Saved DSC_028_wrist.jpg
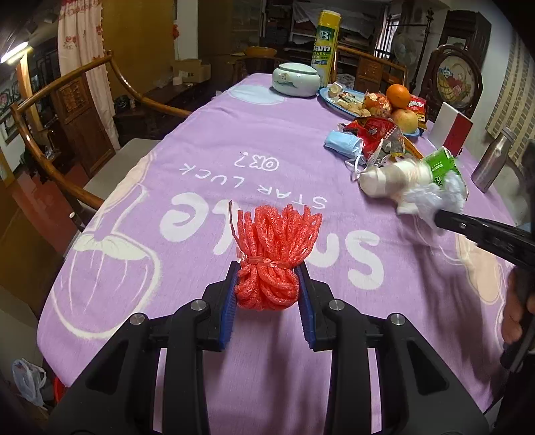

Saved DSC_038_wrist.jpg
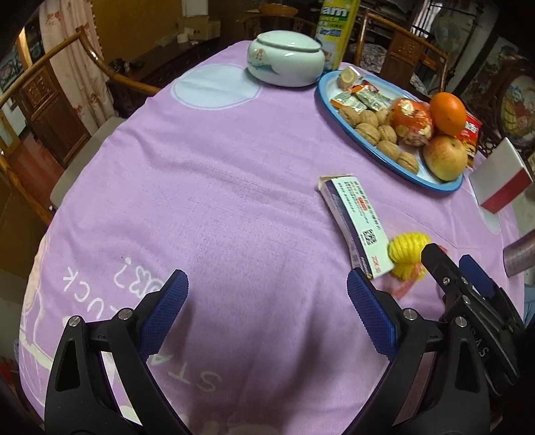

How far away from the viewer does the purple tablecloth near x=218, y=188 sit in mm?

200

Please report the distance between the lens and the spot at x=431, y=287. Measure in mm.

170

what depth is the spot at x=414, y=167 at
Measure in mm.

218

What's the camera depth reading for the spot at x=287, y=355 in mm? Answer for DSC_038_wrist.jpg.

138

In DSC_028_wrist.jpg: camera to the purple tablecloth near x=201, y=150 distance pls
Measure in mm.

283

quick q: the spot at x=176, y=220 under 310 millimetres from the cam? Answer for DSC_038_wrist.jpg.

yep

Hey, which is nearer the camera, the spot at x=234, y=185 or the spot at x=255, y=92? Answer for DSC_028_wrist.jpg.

spot at x=234, y=185

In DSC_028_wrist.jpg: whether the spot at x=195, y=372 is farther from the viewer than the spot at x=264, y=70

nope

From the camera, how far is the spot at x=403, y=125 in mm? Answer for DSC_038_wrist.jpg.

234

